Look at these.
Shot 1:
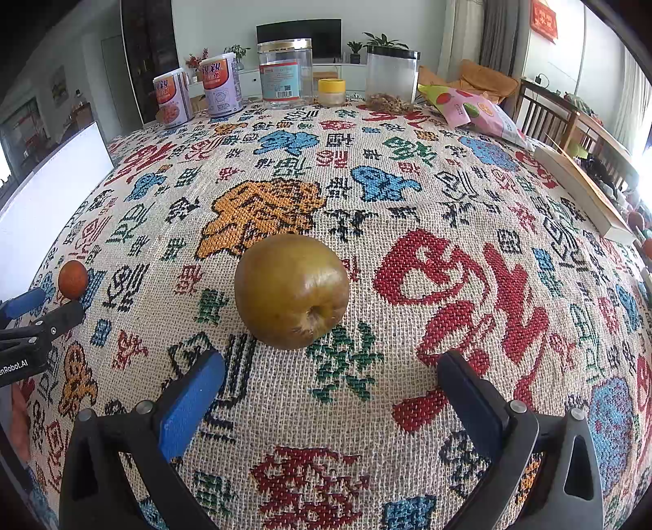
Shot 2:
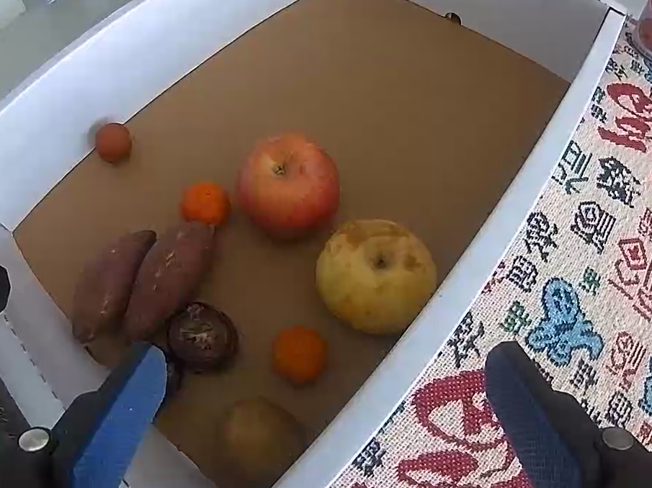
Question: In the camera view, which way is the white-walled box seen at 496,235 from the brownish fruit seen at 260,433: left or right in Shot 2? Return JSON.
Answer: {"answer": "right"}

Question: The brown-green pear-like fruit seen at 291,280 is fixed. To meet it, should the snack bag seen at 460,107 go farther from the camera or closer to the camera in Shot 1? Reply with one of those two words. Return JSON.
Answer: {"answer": "closer"}

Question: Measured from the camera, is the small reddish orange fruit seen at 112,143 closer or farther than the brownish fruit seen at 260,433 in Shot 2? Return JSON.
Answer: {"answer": "farther"}

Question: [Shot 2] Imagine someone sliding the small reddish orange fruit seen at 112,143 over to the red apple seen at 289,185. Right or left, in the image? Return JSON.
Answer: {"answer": "right"}

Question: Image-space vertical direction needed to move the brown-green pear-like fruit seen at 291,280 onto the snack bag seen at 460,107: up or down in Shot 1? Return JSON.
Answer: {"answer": "up"}

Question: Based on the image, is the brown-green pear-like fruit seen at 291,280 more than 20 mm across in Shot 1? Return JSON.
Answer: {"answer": true}

